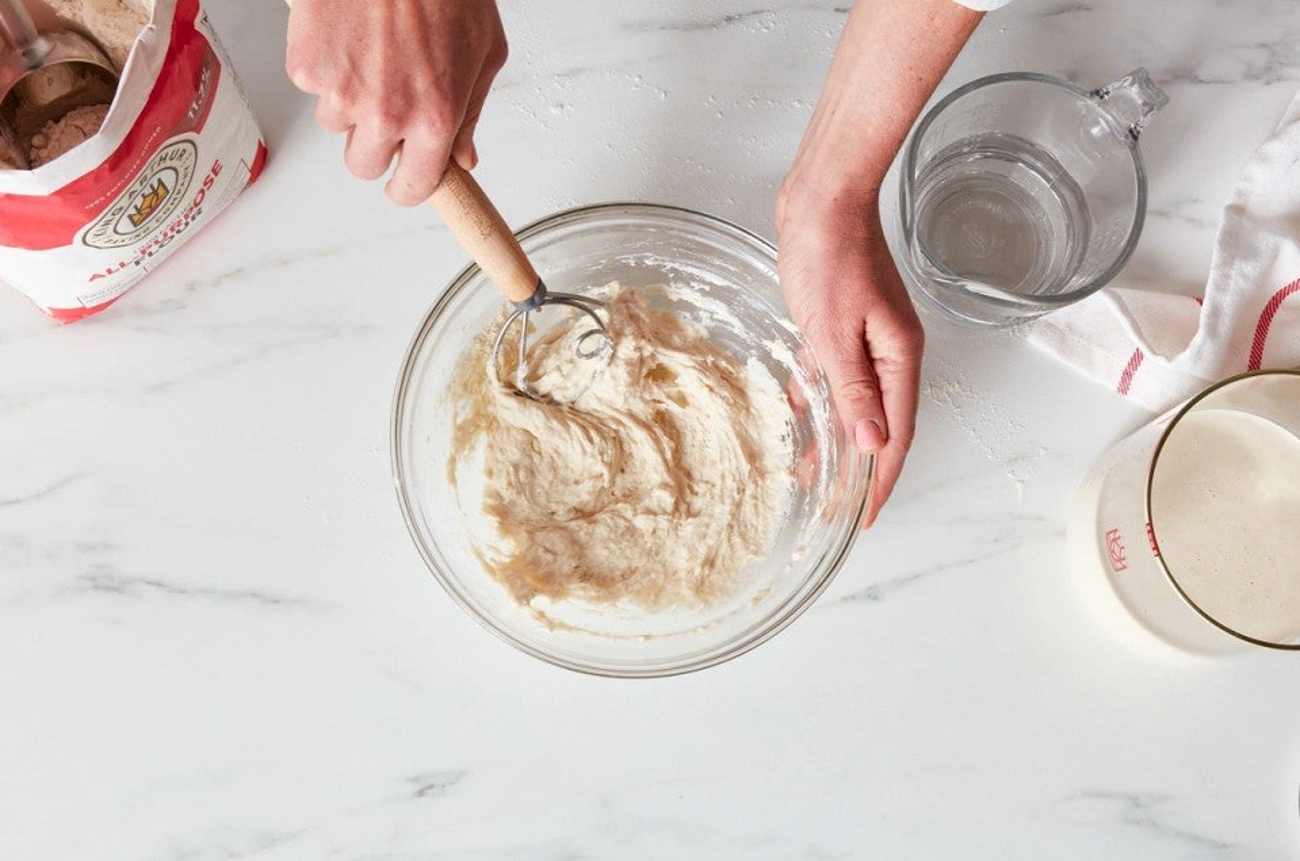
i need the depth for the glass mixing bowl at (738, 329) 28.2 in.
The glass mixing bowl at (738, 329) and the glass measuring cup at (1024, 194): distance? It comes to 6.5 in.
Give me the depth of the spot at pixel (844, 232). The camera is 25.3 in from the spot at pixel (844, 232).
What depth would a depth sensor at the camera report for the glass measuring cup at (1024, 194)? The depth is 28.2 in.
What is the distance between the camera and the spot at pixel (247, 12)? I'd say 28.3 in.
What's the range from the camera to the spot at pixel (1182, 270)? It's roughly 28.3 in from the lens.
